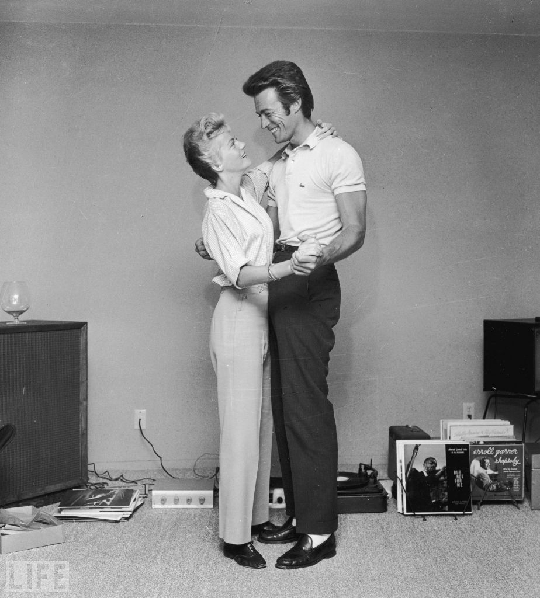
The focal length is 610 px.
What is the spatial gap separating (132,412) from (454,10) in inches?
104

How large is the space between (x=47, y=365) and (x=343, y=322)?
152 cm

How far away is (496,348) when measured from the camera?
10.5 feet

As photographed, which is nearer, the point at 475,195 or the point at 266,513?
the point at 266,513

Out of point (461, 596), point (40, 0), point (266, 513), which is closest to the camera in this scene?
point (461, 596)

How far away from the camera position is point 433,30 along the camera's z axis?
10.7 feet

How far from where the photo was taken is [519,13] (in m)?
3.11

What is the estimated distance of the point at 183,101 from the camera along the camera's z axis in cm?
324

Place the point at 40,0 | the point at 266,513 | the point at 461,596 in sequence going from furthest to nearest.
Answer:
1. the point at 40,0
2. the point at 266,513
3. the point at 461,596

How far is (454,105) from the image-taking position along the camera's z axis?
3.32 metres

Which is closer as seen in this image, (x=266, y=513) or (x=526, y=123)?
(x=266, y=513)

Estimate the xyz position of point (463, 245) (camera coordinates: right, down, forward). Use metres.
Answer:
(1.06, -0.29, 3.35)

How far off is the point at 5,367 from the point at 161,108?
153 centimetres

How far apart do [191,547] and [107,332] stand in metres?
1.35

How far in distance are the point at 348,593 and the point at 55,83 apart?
279 centimetres

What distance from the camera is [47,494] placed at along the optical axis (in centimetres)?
277

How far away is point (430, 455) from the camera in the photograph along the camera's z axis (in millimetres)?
2705

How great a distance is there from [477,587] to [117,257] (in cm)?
227

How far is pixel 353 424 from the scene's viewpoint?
3314 millimetres

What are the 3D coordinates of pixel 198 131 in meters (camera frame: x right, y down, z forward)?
(-0.26, -0.60, 2.19)

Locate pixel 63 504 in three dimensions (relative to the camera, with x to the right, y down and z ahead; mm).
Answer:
(-886, 883, 2627)

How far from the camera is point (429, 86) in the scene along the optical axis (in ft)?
10.9

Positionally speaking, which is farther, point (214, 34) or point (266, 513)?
point (214, 34)
